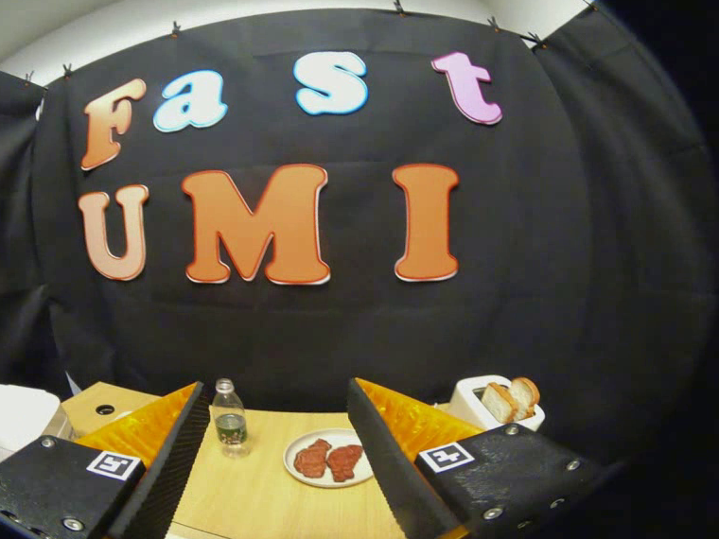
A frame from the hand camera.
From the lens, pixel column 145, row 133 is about 61.7 cm away.
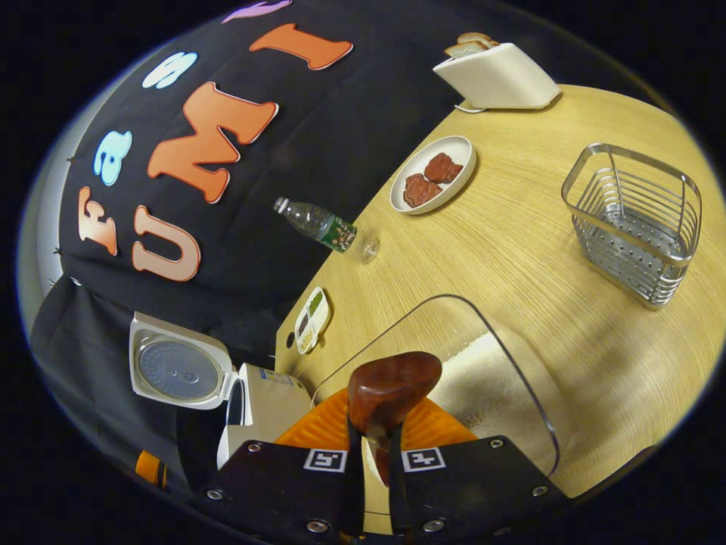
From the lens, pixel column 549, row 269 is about 18.5 cm away.
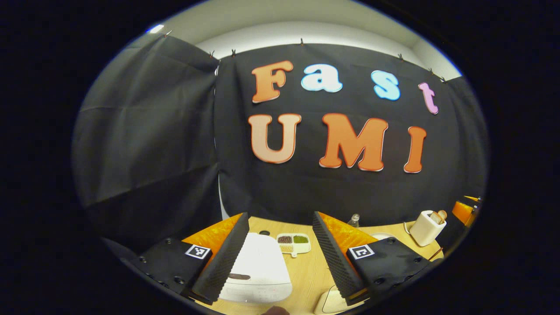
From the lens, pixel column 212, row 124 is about 89.2 cm away.
